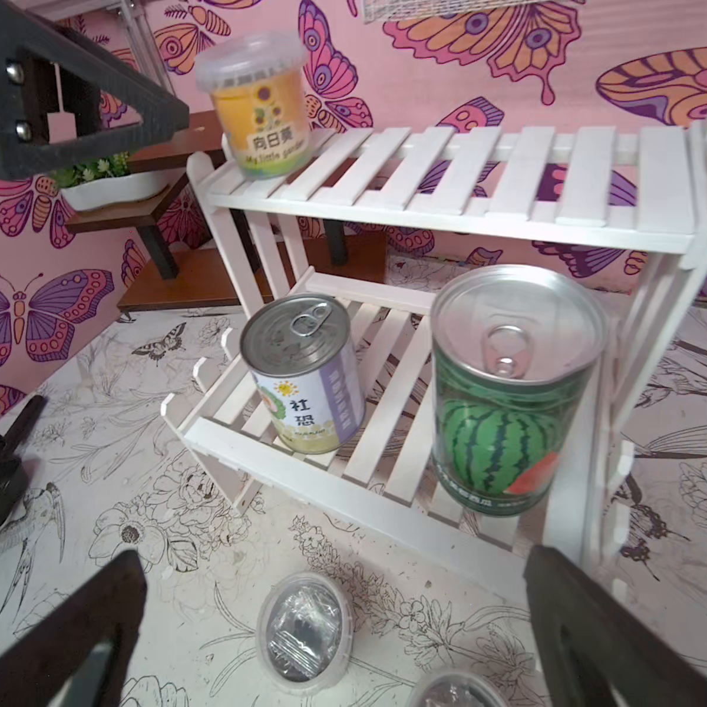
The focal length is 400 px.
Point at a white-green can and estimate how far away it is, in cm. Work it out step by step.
Pixel: (301, 373)
Edges: (255, 383), (356, 364)
Size in the image = sqrt((356 - 255)^2 + (383 - 364)^2) = 103 px
Real size ≈ 6.6 cm
Distance = focal length * real size / size in the image = 400 * 6.6 / 103 = 25.6 cm
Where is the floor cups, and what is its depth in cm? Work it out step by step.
Pixel: (304, 631)
Edges: (255, 633), (353, 633)
Size in the image = 353 - 255 = 98 px
Real size ≈ 7.1 cm
Distance = focal length * real size / size in the image = 400 * 7.1 / 98 = 29.0 cm
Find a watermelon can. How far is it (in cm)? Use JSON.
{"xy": [509, 392], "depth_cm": 16.6}
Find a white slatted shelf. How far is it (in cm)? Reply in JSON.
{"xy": [454, 177], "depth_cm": 22.5}
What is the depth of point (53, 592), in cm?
39.6
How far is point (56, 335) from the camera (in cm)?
68.8
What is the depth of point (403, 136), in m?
0.28
